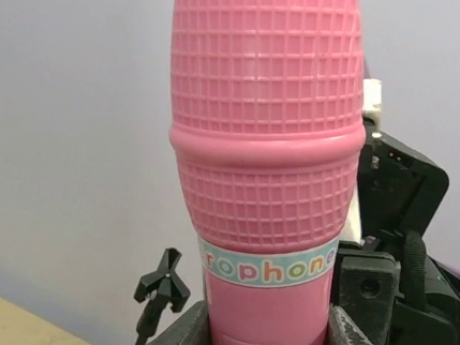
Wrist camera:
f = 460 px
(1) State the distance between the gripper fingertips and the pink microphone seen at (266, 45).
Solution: 8.8 cm
